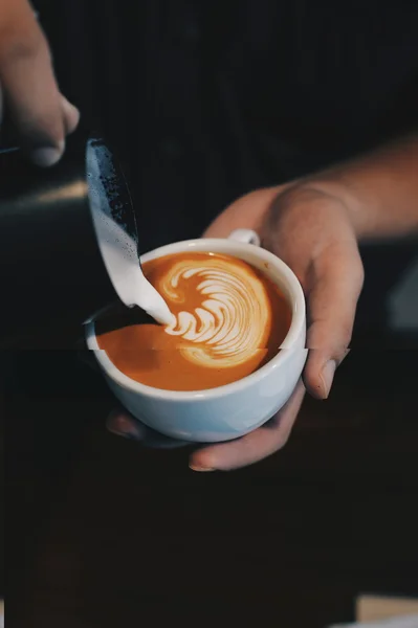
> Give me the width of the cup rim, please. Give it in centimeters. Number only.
9.5
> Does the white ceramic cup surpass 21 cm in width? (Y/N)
N.
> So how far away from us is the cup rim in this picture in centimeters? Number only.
43.9
